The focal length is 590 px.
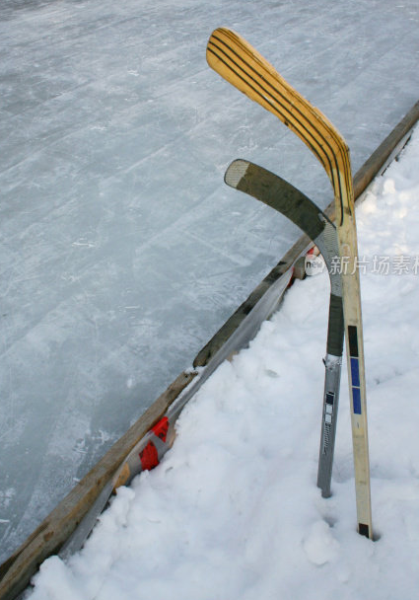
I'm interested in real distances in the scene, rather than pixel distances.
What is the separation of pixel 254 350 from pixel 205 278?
643 millimetres

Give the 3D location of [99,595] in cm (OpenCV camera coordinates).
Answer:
(-31, 81, 166)

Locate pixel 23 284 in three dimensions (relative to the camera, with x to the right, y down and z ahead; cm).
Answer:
(-93, -8, 291)

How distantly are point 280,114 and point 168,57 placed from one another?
5008 mm

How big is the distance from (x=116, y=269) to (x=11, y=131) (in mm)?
2061

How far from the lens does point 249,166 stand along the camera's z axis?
4.30 ft

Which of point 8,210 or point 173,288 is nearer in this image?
point 173,288

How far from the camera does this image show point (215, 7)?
743cm

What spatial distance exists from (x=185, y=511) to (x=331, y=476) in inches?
18.3

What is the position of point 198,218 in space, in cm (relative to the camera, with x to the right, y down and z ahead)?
(-6, -47, 340)

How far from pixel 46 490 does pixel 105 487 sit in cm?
28

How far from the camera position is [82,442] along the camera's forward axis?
2.20 meters

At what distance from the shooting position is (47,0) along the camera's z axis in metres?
7.86

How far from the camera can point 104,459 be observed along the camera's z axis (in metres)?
1.95

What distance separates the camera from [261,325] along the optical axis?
101 inches

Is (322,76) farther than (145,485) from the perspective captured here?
Yes

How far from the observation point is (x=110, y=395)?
238 cm

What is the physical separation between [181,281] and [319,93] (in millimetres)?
2902

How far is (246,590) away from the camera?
1645 mm

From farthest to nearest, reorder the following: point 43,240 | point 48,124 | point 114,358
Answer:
point 48,124 → point 43,240 → point 114,358

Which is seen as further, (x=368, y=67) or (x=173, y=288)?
(x=368, y=67)

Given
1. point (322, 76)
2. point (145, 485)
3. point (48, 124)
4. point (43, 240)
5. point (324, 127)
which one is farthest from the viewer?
point (322, 76)

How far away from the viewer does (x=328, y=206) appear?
3383 millimetres
